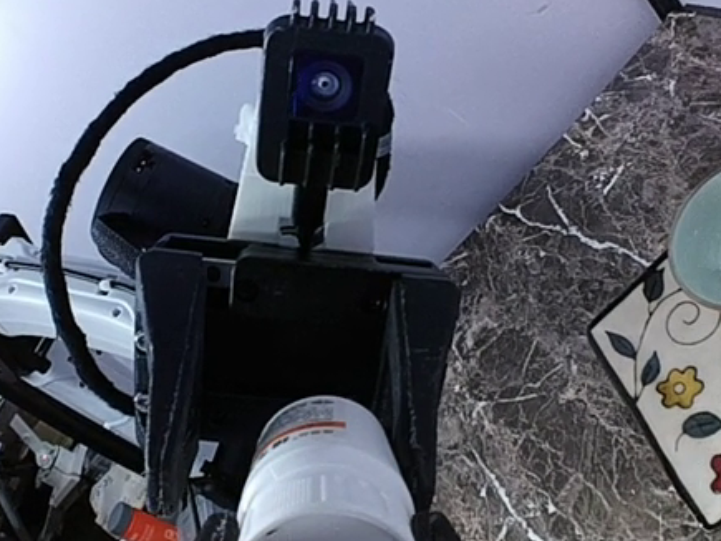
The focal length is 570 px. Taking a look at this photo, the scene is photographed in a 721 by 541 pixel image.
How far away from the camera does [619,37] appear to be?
2.167ft

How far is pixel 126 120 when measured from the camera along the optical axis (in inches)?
23.58

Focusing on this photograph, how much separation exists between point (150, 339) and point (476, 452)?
40.3cm

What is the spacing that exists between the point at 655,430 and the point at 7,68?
2.364 feet

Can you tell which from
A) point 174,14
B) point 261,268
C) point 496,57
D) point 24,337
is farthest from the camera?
point 496,57

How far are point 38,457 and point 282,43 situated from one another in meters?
1.428

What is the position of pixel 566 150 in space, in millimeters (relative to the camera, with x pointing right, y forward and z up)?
(244, 633, 140)

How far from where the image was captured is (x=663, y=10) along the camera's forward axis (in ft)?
2.065

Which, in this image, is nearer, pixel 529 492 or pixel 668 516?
pixel 668 516

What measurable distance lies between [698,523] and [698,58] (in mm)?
480

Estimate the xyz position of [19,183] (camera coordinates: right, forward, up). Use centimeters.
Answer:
(-41.1, 59.4, 10.3)

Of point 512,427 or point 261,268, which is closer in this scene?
point 261,268

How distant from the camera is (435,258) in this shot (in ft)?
2.455

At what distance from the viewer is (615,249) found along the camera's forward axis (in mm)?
492

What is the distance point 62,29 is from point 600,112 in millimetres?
629

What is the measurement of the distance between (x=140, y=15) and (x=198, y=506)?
0.650 m

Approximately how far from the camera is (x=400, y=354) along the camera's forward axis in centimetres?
15.4

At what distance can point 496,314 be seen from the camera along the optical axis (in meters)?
0.573

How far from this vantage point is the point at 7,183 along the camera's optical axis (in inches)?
23.22

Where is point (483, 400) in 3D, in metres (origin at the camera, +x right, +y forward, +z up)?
(0.115, 0.515, -0.121)

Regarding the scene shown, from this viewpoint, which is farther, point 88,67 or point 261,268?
point 88,67

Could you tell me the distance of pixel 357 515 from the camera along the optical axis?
0.077 m

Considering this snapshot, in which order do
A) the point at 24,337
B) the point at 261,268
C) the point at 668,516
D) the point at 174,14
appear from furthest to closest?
the point at 174,14 → the point at 24,337 → the point at 668,516 → the point at 261,268
